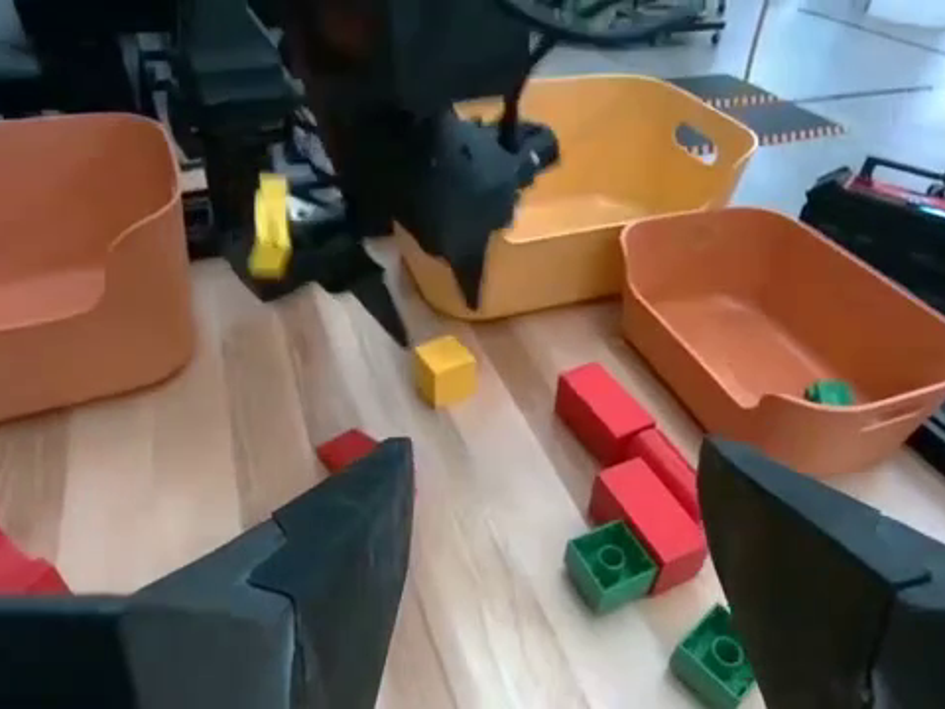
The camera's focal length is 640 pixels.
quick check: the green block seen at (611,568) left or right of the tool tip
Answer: Right.
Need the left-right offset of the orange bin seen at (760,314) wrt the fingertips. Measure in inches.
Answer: 7.8 inches to the right.
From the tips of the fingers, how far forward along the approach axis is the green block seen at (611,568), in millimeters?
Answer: Approximately 153 millimeters.
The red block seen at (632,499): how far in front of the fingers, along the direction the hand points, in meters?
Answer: Approximately 0.185 meters.
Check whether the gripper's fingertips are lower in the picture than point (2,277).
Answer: Yes.
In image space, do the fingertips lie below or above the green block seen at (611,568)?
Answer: Above.
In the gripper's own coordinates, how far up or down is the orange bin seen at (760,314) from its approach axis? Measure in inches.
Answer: 3.5 inches down.
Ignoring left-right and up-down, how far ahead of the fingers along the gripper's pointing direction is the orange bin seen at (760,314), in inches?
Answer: Approximately 15.1 inches.
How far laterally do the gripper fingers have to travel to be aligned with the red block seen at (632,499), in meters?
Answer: 0.060 meters to the right.
